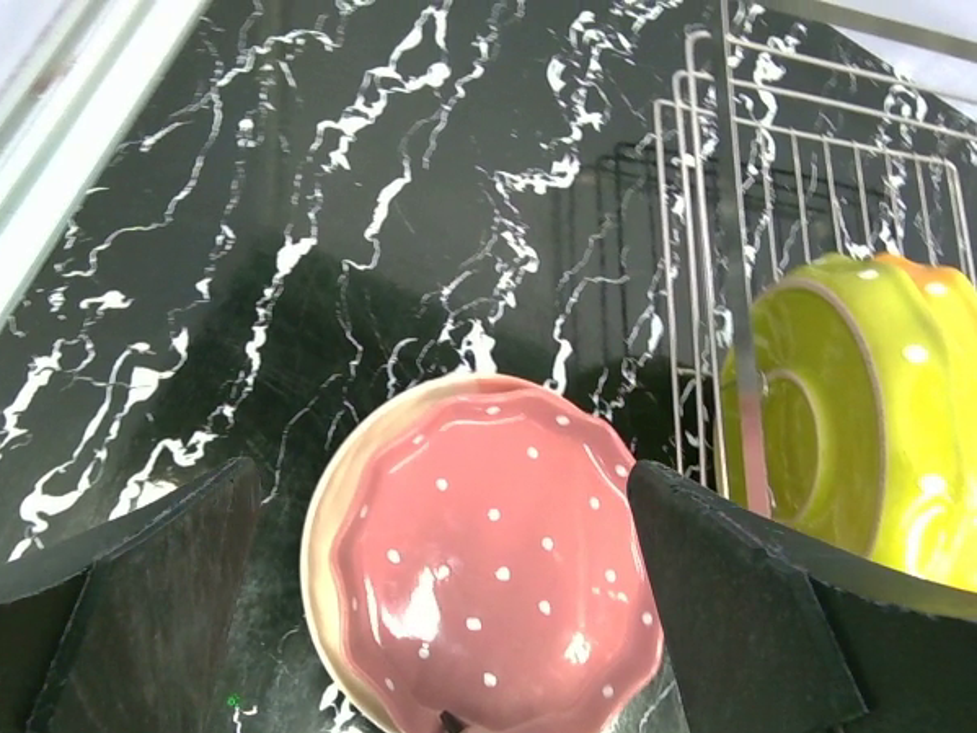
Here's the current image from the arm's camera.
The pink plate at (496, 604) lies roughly 224 mm from the fingertips.
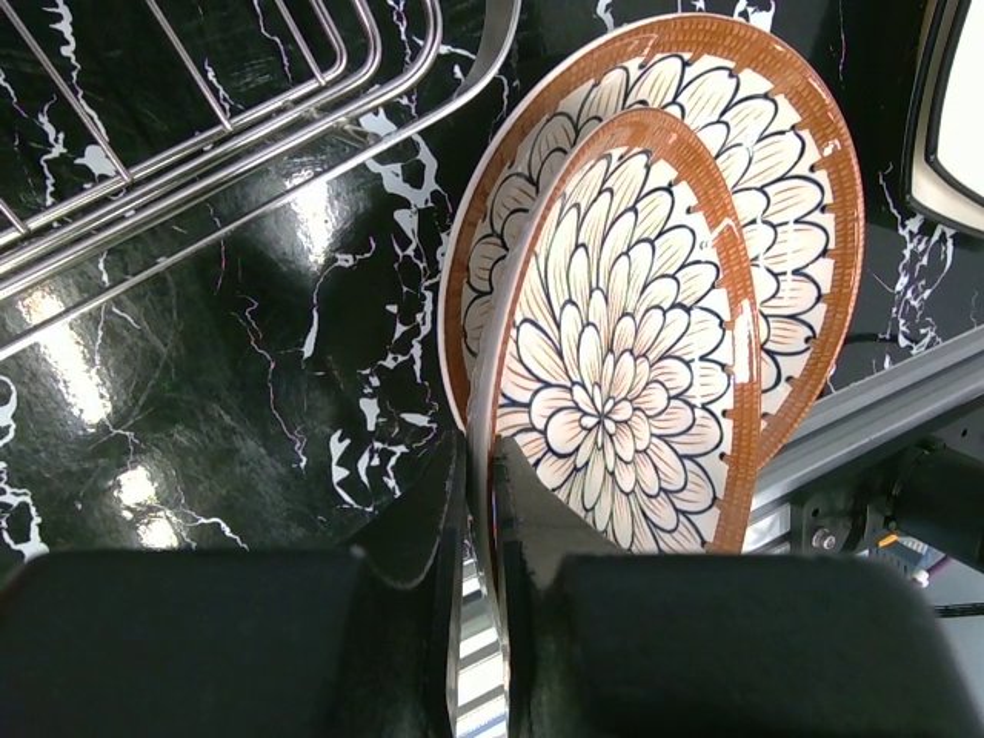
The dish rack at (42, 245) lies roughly 151 mm from the fingertips.
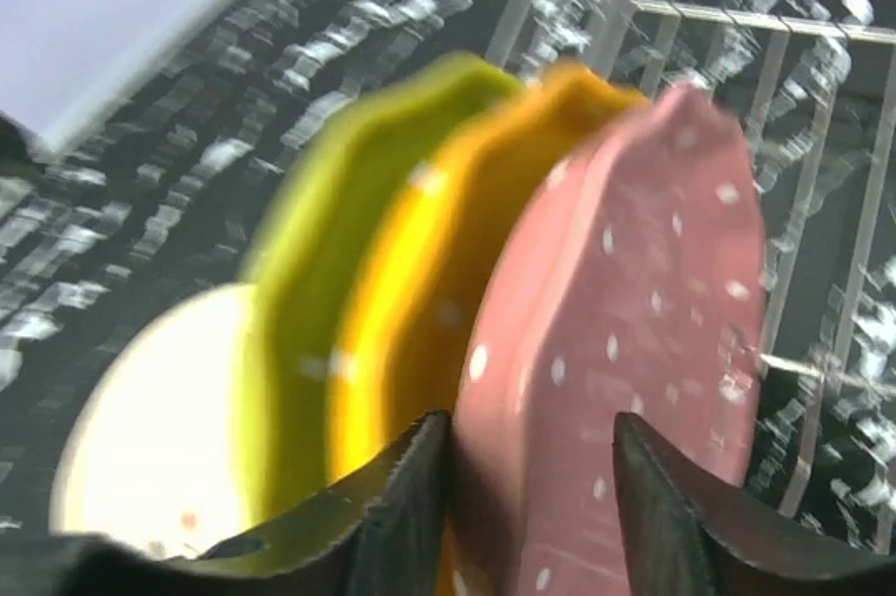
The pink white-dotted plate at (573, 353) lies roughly 28 mm from the fingertips.
